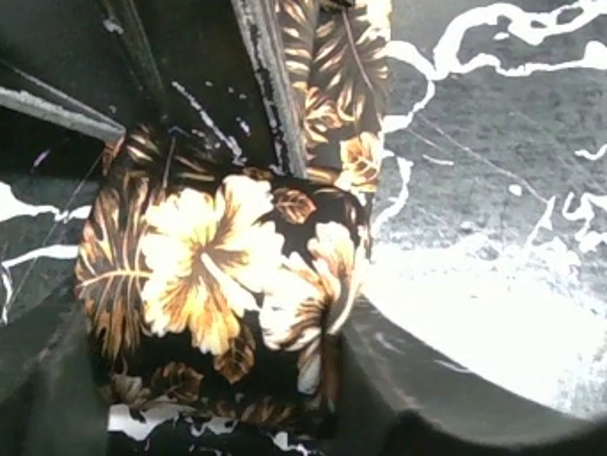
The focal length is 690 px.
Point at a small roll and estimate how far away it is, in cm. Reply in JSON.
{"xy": [217, 274], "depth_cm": 10.2}
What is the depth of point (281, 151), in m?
0.134
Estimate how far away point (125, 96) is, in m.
0.129
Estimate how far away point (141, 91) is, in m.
0.126
